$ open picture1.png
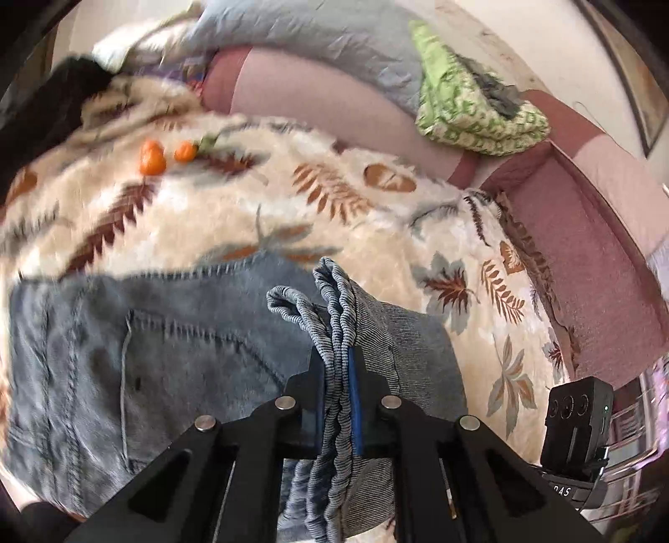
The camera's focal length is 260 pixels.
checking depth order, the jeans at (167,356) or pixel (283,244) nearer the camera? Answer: the jeans at (167,356)
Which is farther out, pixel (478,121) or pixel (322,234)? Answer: pixel (478,121)
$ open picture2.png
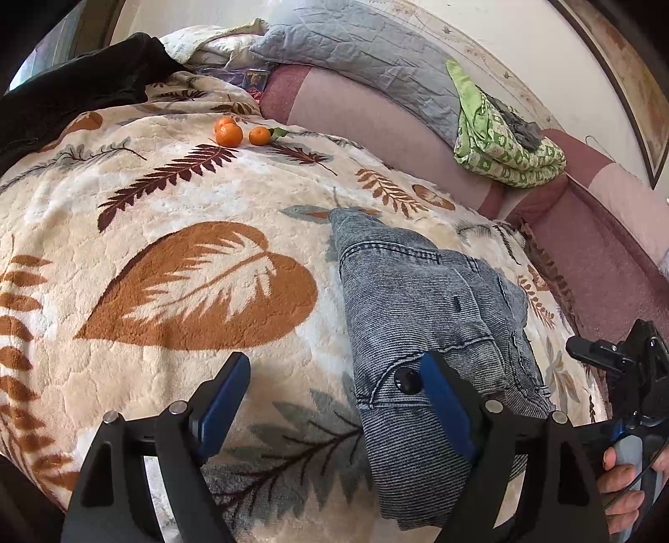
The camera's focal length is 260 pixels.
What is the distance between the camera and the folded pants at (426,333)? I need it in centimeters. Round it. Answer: 13 cm
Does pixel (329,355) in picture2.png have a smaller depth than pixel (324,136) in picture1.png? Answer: yes
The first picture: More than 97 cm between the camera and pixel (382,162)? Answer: no
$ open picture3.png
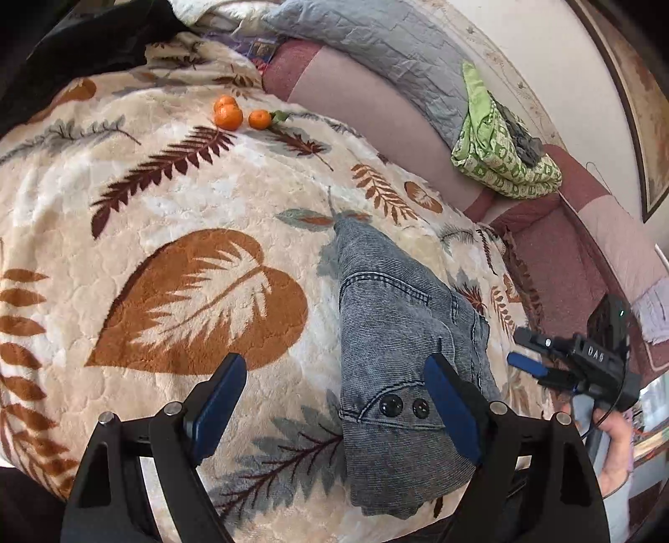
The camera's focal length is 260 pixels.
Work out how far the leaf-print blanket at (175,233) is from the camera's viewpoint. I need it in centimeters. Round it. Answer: 16 cm
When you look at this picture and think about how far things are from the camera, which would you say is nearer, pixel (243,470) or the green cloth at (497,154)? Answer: pixel (243,470)
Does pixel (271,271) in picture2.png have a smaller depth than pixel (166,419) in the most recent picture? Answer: no
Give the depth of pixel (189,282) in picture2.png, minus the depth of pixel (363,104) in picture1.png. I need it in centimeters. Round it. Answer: -35 cm
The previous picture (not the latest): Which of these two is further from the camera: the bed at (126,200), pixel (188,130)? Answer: pixel (188,130)
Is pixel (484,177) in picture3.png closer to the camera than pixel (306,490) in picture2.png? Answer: no
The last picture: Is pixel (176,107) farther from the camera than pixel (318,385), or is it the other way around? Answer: pixel (176,107)
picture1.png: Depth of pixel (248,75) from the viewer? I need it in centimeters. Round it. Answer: 41 cm
